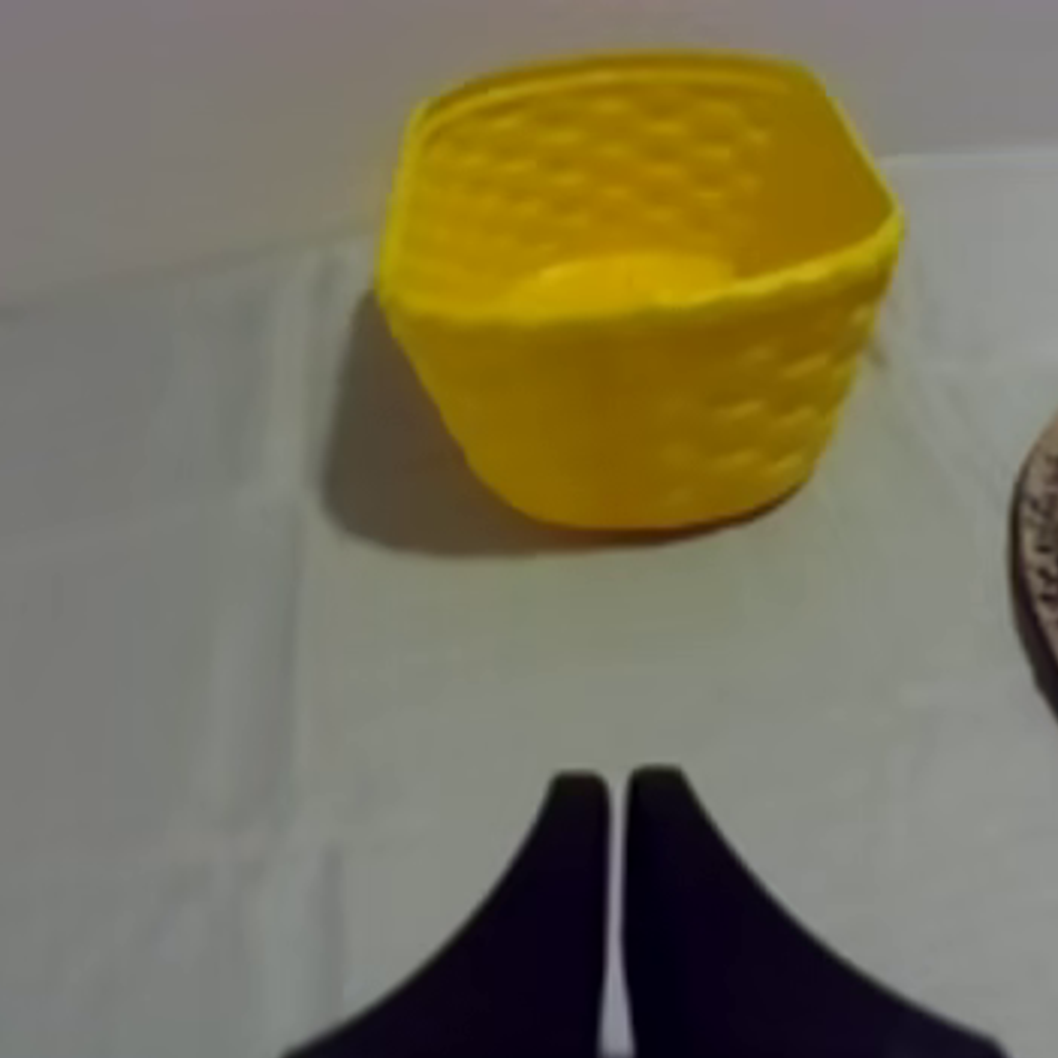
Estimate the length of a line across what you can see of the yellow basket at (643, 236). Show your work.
True size ~ 17.5 cm
Edges: (378, 290), (884, 290)
Size in the image = 884 - 378 = 506 px
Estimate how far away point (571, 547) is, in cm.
45.3
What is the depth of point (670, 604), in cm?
42.8
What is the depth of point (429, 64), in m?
0.601
